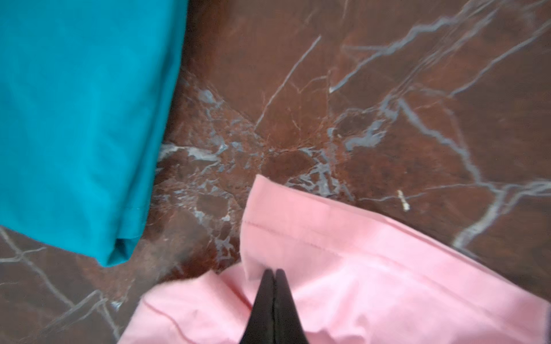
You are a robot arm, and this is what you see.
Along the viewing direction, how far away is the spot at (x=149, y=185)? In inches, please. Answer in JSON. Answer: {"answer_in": 4.4}
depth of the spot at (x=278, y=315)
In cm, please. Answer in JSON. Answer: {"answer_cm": 6.6}
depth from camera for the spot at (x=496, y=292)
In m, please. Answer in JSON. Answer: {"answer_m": 0.109}
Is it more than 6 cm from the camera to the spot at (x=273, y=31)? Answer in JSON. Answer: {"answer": true}
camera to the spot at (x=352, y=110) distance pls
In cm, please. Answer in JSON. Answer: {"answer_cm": 10.9}
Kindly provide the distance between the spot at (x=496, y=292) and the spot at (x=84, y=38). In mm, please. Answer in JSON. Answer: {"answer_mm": 249}
